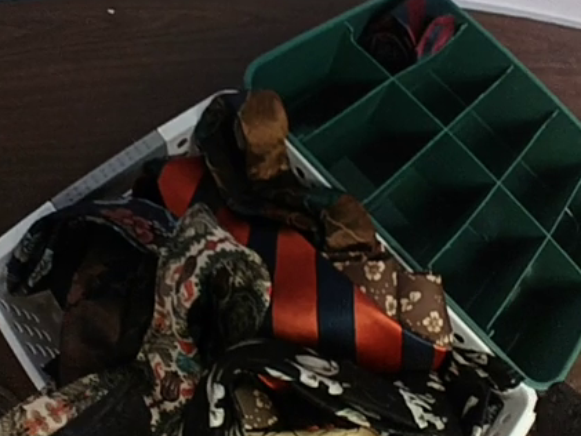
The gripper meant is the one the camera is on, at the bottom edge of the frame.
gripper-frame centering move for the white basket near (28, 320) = left: 0.194 m, down: 0.091 m
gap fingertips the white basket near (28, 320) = 0.241 m
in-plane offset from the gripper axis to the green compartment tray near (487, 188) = right: 0.114 m, down: 0.069 m
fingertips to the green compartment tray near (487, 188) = 0.291 m
